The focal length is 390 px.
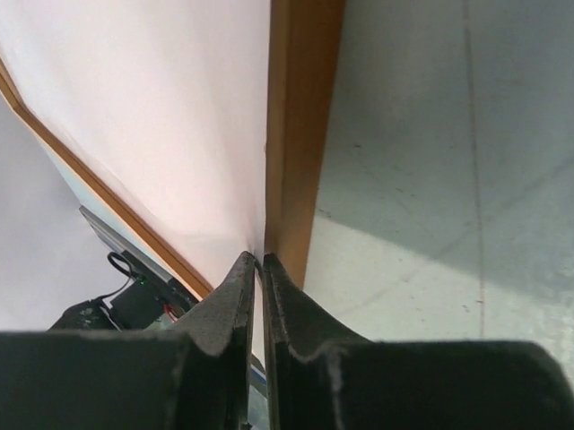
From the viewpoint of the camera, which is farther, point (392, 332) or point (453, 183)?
point (392, 332)

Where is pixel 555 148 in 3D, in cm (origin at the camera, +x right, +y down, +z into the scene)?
(5.1, -1.3, 7.6)

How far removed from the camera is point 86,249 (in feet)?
2.541

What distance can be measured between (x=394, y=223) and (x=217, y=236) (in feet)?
0.448

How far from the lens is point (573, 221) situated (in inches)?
3.24

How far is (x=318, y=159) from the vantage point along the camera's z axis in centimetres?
12.4

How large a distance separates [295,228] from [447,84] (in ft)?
0.254

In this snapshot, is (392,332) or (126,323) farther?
(126,323)

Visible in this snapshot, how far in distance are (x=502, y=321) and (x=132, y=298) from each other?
0.500 metres

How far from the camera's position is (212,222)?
227mm

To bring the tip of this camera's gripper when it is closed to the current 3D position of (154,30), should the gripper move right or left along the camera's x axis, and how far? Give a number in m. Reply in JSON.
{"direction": "left", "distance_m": 0.040}

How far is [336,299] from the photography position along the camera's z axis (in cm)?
18.1

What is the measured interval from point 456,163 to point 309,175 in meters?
0.047

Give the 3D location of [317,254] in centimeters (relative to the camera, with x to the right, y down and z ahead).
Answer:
(1.3, 1.7, 16.7)

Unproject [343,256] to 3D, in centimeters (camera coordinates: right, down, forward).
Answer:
(2.2, 1.6, 15.3)

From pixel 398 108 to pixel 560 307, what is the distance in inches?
2.46

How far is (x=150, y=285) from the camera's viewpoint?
20.88 inches

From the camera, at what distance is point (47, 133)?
411 millimetres

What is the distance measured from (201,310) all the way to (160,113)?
131 millimetres

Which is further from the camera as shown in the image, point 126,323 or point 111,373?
point 126,323

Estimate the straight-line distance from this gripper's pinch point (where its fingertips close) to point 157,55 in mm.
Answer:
94

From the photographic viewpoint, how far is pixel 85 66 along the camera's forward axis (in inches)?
8.76

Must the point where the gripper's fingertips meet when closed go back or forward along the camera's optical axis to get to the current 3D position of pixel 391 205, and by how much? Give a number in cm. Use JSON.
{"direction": "back", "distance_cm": 3.2}

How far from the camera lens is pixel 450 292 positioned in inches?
4.82

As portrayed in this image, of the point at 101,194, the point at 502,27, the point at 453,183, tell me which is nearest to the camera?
the point at 502,27

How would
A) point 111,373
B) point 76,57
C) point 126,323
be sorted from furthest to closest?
point 126,323
point 76,57
point 111,373

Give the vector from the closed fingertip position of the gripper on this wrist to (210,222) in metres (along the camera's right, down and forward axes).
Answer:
(-0.035, -0.012, 0.080)
